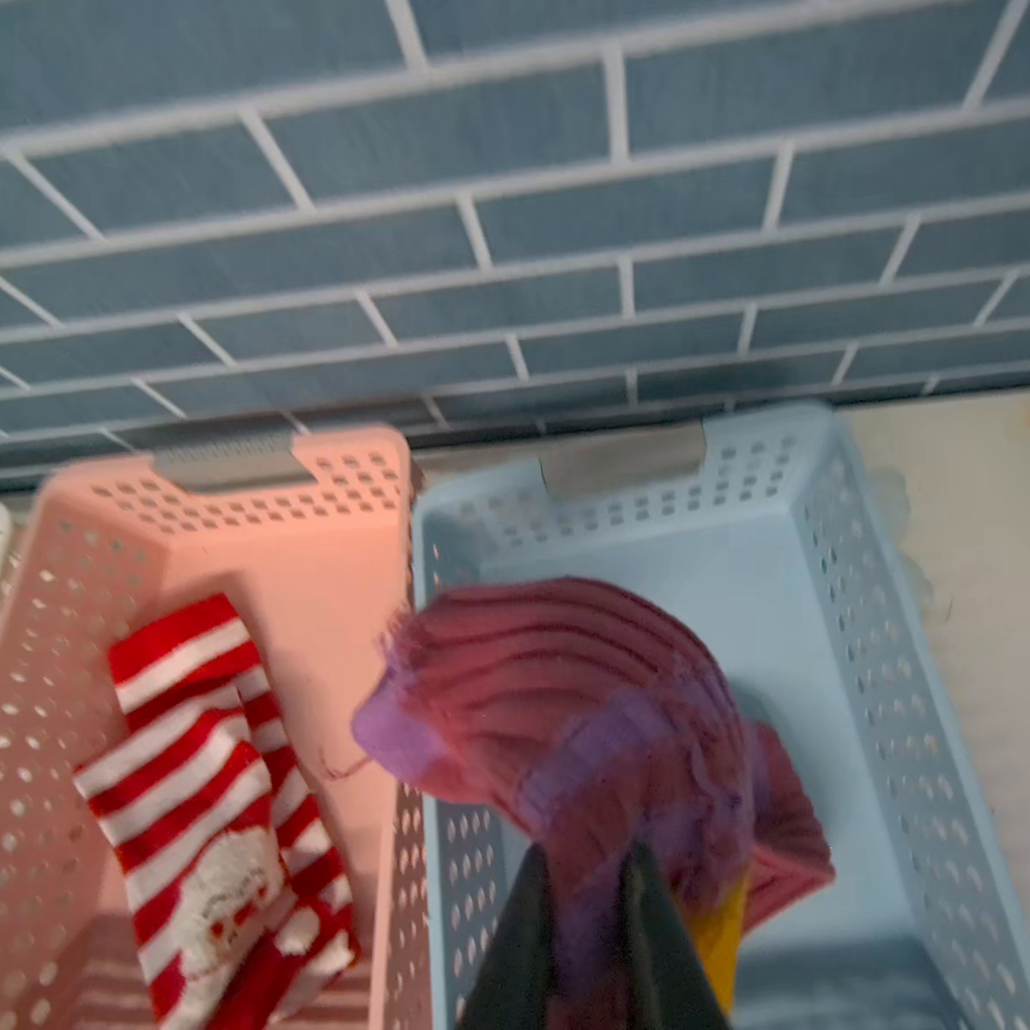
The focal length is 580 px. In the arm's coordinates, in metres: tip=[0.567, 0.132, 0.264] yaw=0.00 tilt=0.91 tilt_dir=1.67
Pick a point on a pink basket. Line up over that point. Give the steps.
Pink basket: pixel (17, 946)
Spot straight below the gripper: (573, 863)
Offset right in the image ≈ -0.299 m
Offset up in the image ≈ -0.049 m
Image right, in the arm's axes = (cos(yaw), sin(yaw)) = (cos(0.00), sin(0.00)) = (1.000, 0.000)
Image up, in the arm's axes = (-sin(yaw), cos(yaw)) = (0.000, 1.000)
Move = offset right × image right + offset up × image up = -0.299 × (1.000, 0.000) + (-0.049) × (0.000, 1.000) = (-0.299, -0.049) m
New position = tip + move = (0.567, 0.132) + (-0.299, -0.049) = (0.268, 0.083) m
Length of the move = √((-0.299)² + (-0.049)²) = 0.303 m
Lined up before moving (within 0.02 m)? 0.303 ≥ 0.02, so no
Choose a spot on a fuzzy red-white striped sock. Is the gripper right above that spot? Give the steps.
Fuzzy red-white striped sock: pixel (189, 652)
Spot straight below the gripper: (573, 863)
Offset right in the image ≈ -0.253 m
Offset up in the image ≈ 0.088 m
Image right, in the arm's axes = (cos(yaw), sin(yaw)) = (cos(0.00), sin(0.00)) = (1.000, 0.000)
Image up, in the arm's axes = (-sin(yaw), cos(yaw)) = (0.000, 1.000)
Move = offset right × image right + offset up × image up = -0.253 × (1.000, 0.000) + 0.088 × (0.000, 1.000) = (-0.253, 0.088) m
New position = tip + move = (0.567, 0.132) + (-0.253, 0.088) = (0.314, 0.220) m
Length of the move = √((-0.253)² + 0.088²) = 0.268 m
Lined up (within 0.02 m)? 0.268 ≥ 0.02, so no
